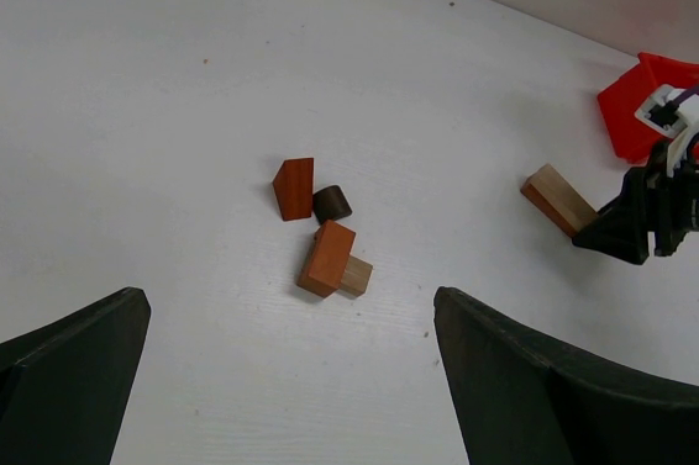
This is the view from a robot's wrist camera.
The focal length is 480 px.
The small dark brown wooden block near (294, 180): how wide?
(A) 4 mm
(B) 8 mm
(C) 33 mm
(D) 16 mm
(C) 33 mm

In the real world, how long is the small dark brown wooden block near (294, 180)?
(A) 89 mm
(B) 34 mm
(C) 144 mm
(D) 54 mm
(D) 54 mm

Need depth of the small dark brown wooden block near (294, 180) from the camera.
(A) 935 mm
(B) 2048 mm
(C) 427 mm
(C) 427 mm

